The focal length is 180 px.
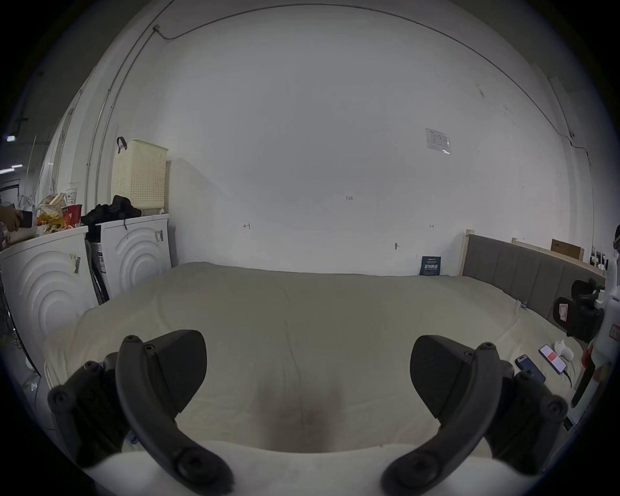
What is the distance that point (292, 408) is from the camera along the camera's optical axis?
10.53 inches

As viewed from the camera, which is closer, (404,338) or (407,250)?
(404,338)

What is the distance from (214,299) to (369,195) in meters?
1.016

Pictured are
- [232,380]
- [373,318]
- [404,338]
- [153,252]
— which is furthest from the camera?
[153,252]

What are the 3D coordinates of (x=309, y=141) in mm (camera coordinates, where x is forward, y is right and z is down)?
(1015, -3, -665)

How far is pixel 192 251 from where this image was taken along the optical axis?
3.900 feet

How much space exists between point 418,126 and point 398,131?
0.590 ft

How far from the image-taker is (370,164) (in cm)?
102.9

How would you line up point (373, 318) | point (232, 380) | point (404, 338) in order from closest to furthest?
point (232, 380) → point (404, 338) → point (373, 318)

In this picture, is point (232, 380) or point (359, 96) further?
point (359, 96)

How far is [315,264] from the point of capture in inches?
45.78

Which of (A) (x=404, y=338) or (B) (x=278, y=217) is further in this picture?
(B) (x=278, y=217)

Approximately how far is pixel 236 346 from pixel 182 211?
116.3 cm

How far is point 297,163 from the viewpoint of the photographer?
1.046 meters

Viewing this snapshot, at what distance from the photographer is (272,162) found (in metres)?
1.050

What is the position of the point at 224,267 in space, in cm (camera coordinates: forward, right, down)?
(109.3, -55.1, 12.3)

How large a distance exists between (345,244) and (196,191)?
1.101 m

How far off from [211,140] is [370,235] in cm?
127.5

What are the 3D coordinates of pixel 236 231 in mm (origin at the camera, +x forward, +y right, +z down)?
(1146, -490, -114)

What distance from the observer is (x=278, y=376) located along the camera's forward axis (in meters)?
0.347

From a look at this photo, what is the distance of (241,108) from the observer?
0.973 meters

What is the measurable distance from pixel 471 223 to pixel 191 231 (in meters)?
2.129

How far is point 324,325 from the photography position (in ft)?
1.848
